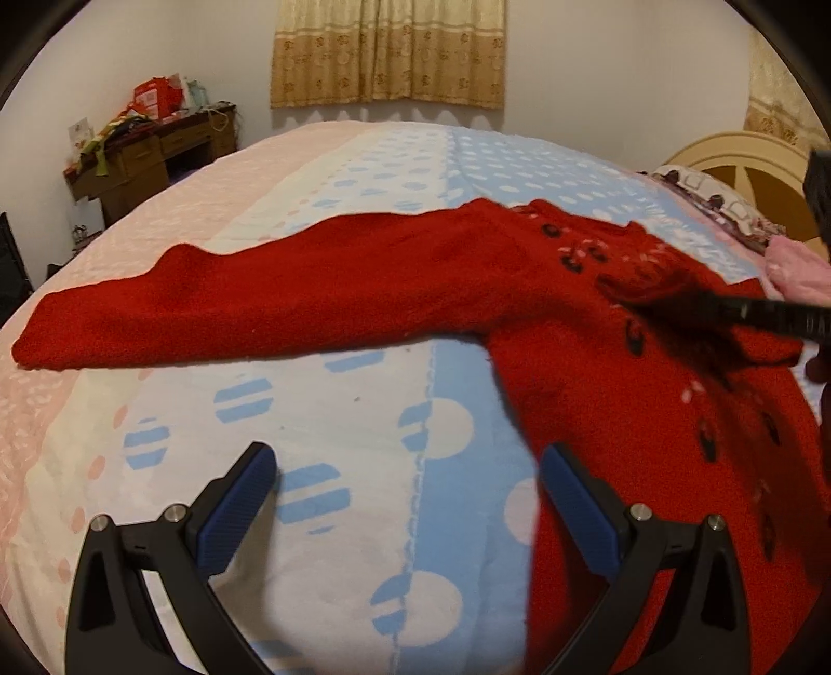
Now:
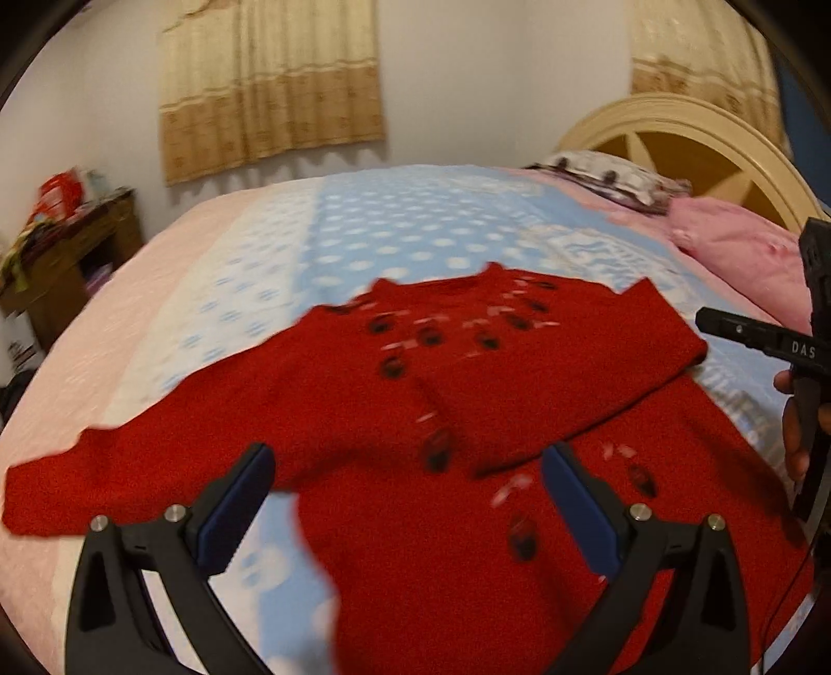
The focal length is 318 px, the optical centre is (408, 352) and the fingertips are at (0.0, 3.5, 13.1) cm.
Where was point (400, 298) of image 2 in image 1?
[561, 220]
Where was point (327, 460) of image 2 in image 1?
[522, 315]
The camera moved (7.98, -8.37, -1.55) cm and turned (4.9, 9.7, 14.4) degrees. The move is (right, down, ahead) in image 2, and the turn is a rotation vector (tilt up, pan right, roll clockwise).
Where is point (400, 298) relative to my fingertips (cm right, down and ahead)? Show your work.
In image 1: (561, 220)
Lens distortion: too large to triangulate
Depth ~ 32.4 cm
Right of the camera = (x - centre x) * depth / focal length = (400 - 408) * 32.4 / 318 = -0.8 cm
Down from the camera = (y - centre y) * depth / focal length = (298 - 352) * 32.4 / 318 = -5.5 cm
From the fingertips = (right, down, depth) - fingertips = (-0.8, -5.5, 32.4) - (0.0, 3.5, 13.1) = (-0.8, -9.0, 19.3) cm
Between the fingers? no
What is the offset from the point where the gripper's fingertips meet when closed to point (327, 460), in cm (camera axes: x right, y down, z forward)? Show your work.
In image 1: (522, 315)
Lens distortion: too large to triangulate
Depth ~ 17.7 cm
Right of the camera ~ -4.8 cm
Down from the camera ~ 6.4 cm
From the fingertips = (right, down, depth) - fingertips = (-4.8, 6.4, 17.7) - (0.0, 3.5, 13.1) = (-4.8, 2.9, 4.6) cm
Between the fingers? no
